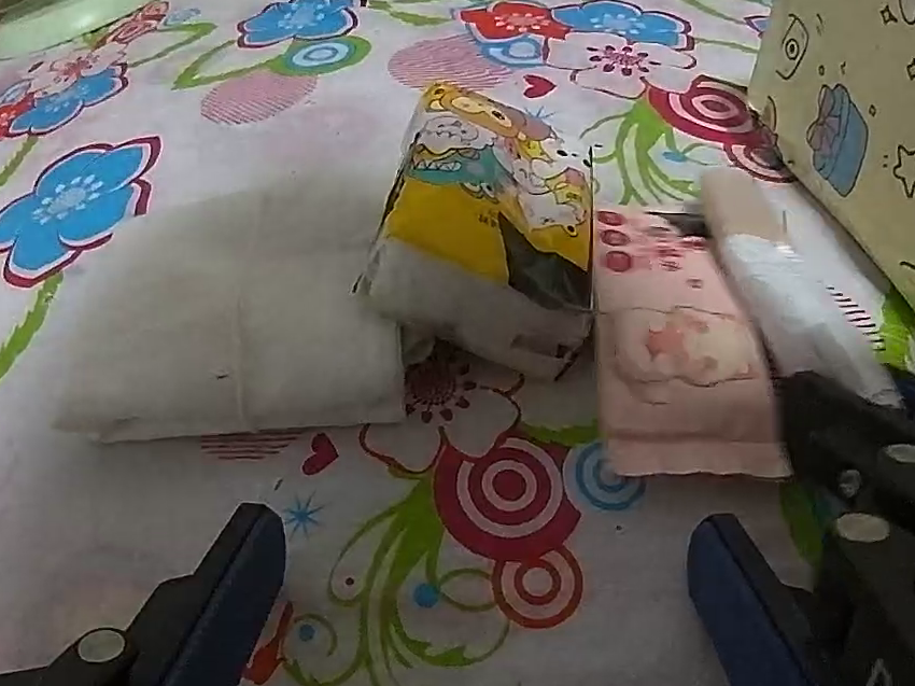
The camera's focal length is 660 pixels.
<question>From the camera's view, compared with the pink pouch, is the yellow cartoon tissue pack right or left?
A: left
B: right</question>
<answer>A</answer>
<question>The spot occupied by the pink pouch at pixel <677, 372> is where the folded white cloth at pixel <240, 329> needs to end up; what move in the camera's left/right, up/down and forward/back directions gets it there?
A: 9.7 centimeters to the left, 1.0 centimeters down, 0.1 centimeters forward
B: 9.7 centimeters to the right, 1.0 centimeters down, 0.1 centimeters forward</question>
<answer>B</answer>
<question>Is the yellow cartoon tissue pack thinner than 10 centimeters across?
A: Yes
B: No</question>
<answer>A</answer>
<question>To get to the pink pouch, what vertical direction in the photo does the yellow cartoon tissue pack need to move in?
A: up
B: down</question>
<answer>B</answer>
